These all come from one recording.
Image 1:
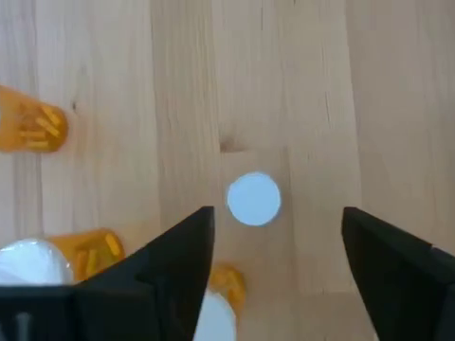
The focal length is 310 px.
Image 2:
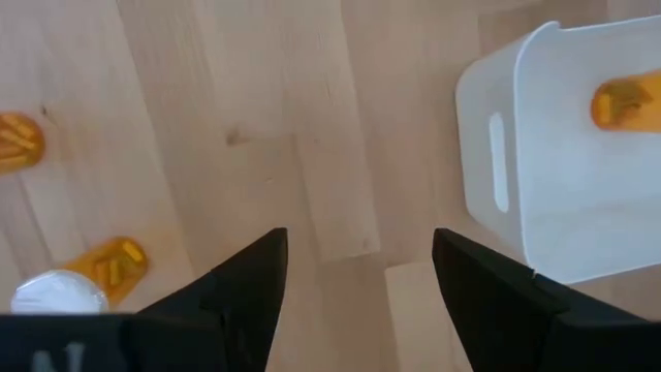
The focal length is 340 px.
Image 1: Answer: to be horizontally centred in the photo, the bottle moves right.
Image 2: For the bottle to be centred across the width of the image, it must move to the left.
